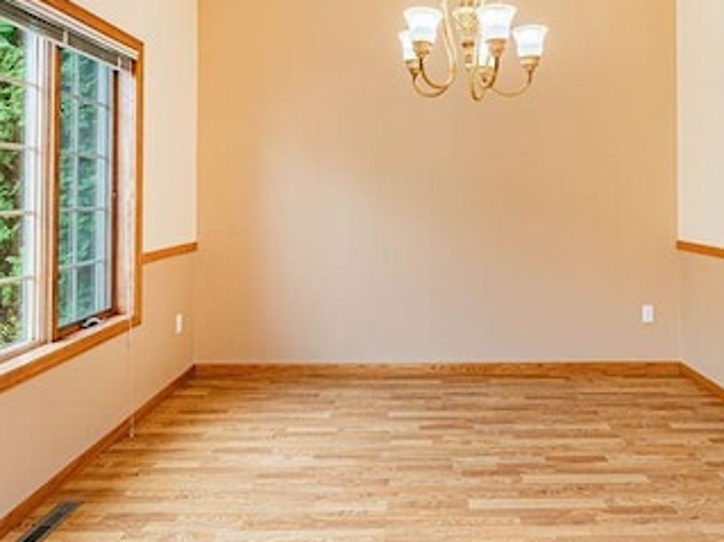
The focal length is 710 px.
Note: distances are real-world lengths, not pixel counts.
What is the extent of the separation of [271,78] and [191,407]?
215 cm

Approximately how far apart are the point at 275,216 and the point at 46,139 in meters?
1.87

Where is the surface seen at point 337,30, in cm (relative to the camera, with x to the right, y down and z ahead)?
(-16, -163, 468)

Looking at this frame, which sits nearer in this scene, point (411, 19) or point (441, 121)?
point (411, 19)

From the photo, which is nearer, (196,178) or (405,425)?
(405,425)

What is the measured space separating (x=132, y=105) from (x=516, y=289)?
2.67 meters

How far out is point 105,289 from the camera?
12.7ft

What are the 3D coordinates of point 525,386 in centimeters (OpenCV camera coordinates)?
(106, 72, 462)

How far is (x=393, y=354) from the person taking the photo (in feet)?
16.1

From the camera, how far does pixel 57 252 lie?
3290 millimetres

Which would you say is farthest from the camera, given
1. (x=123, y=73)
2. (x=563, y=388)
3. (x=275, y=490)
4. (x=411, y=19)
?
(x=563, y=388)

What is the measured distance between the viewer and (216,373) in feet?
16.4

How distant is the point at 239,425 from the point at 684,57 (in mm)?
3593

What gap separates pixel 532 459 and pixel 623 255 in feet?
6.30

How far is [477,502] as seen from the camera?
294 centimetres

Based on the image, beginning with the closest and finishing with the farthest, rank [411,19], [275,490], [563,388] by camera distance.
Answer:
[411,19], [275,490], [563,388]

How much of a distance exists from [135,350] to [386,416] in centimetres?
141

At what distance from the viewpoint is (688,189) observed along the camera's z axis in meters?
4.50

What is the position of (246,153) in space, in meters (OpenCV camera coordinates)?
(-0.77, -0.81, 4.83)

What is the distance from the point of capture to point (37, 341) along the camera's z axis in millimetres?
3204

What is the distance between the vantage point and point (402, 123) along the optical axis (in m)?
4.73

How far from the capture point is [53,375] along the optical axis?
3.13 meters

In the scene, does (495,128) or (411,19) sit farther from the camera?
(495,128)
